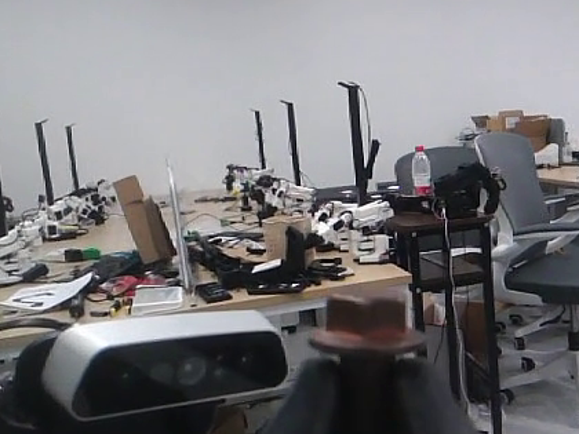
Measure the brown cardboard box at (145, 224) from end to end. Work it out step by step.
True span ≈ 28.3 cm
Edge pixels: (128, 176), (159, 260)
Apparent span = √((159 − 128)² + (260 − 176)²) = 90 px
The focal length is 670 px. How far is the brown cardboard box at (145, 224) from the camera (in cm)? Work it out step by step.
Depth = focal length × true span ÷ apparent span = 670 × 28.3 ÷ 90 = 210.7 cm
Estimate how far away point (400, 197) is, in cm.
223.3
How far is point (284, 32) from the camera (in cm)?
412.3
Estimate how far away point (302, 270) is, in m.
1.891
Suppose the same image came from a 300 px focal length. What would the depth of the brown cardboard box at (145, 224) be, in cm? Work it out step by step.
Depth = focal length × true span ÷ apparent span = 300 × 28.3 ÷ 90 = 94.3 cm
